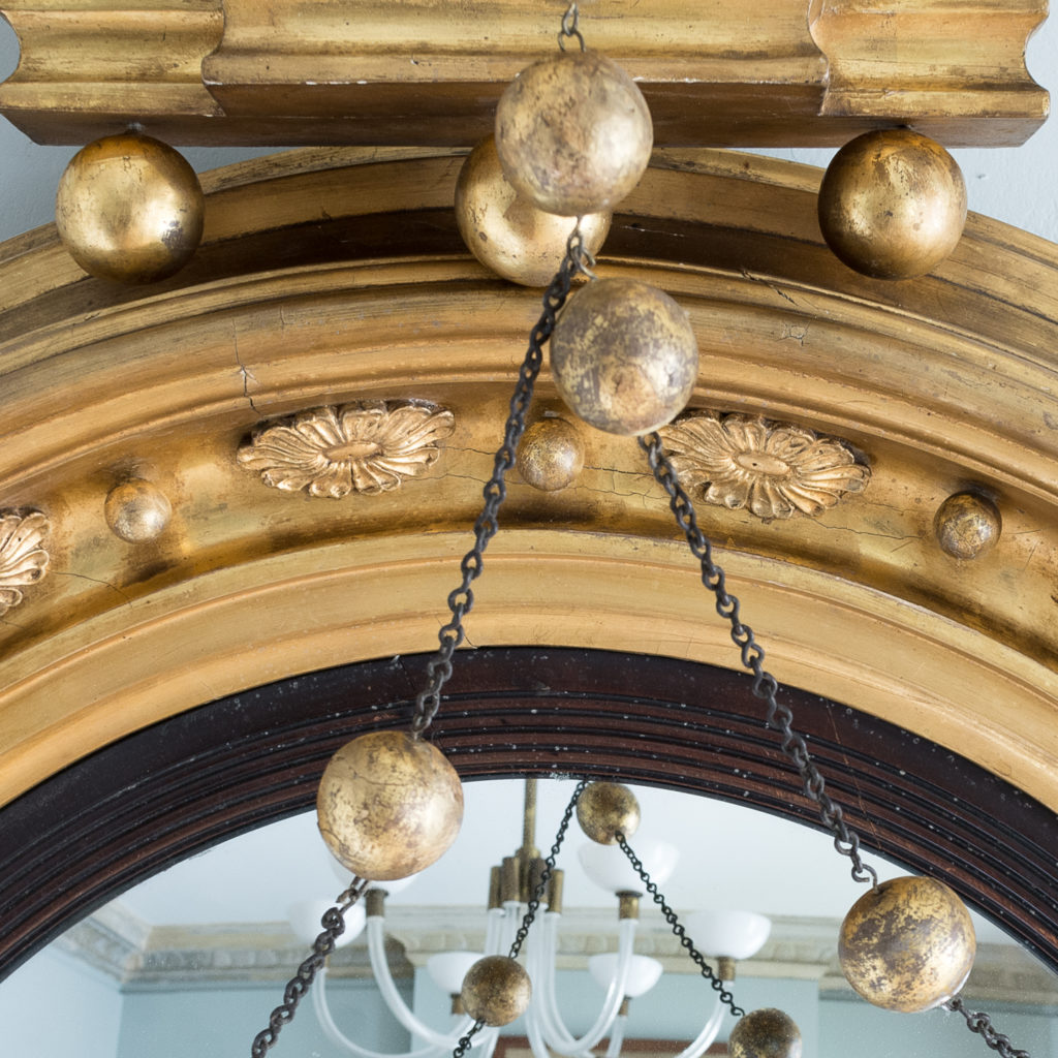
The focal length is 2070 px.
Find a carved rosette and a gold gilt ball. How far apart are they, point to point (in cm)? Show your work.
Carved rosette: at (348, 446), depth ≈ 65.7 cm
Gold gilt ball: at (574, 133), depth ≈ 46.8 cm
Offset in the image plane ≈ 9.3 cm
Depth offset = 65.7 - 46.8 = 18.9 cm
Straight-line distance = √(offset in the image plane² + depth offset²) = √(9.3² + 18.9²) = 21.1 cm
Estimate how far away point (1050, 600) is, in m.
0.655
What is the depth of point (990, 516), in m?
0.646
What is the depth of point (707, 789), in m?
0.671
